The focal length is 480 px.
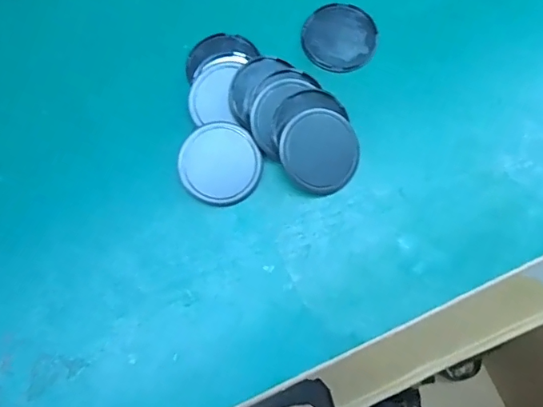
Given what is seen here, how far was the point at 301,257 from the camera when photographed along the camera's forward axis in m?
0.294

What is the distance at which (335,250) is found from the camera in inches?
11.63

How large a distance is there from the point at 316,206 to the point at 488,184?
0.362ft

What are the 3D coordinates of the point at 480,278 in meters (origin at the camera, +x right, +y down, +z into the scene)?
(0.122, 0.043, 0.291)

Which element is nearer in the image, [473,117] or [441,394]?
[473,117]

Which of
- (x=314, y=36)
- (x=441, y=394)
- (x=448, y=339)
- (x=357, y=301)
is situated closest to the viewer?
(x=357, y=301)

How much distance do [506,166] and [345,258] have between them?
122 millimetres

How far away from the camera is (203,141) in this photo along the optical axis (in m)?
0.297

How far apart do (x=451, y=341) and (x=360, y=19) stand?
497mm

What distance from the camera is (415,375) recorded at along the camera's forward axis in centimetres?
61.1

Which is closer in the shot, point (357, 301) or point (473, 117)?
point (357, 301)

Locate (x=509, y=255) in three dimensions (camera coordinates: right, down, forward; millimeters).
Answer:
(141, 30, 295)

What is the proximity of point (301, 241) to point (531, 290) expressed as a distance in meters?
0.486

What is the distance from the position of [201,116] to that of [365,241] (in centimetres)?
12.7

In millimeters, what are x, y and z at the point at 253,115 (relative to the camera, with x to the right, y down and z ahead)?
(-11, -56, 296)

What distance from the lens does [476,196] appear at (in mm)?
307

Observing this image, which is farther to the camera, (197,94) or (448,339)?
(448,339)

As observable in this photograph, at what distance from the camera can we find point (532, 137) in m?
0.320

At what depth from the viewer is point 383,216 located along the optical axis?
29.9cm

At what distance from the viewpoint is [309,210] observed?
29.9 centimetres

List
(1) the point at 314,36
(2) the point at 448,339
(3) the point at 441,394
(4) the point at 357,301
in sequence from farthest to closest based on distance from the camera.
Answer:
(3) the point at 441,394, (2) the point at 448,339, (1) the point at 314,36, (4) the point at 357,301

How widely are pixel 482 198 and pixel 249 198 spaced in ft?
0.477

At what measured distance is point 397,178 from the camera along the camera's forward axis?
0.306 metres
